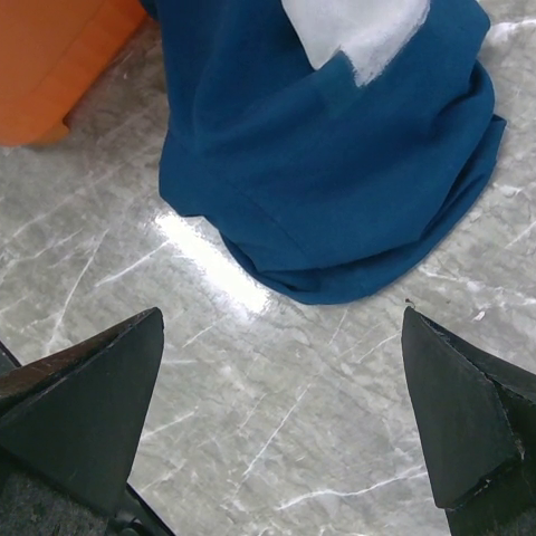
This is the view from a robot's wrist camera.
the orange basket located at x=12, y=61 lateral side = left
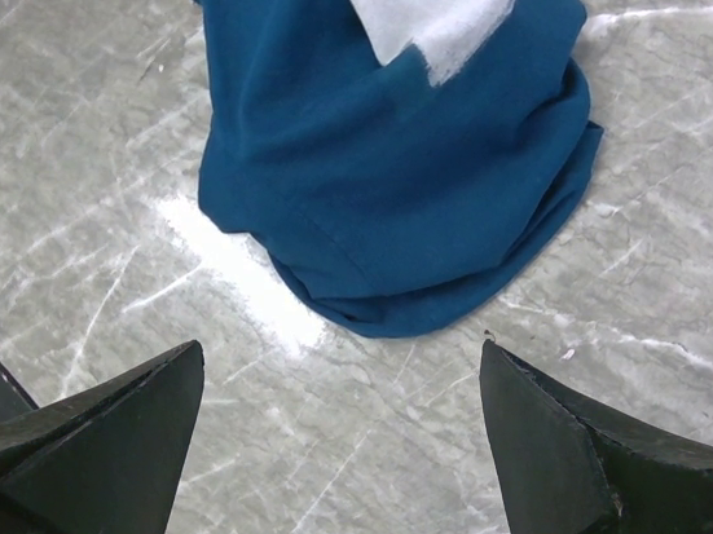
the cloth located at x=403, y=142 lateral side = right
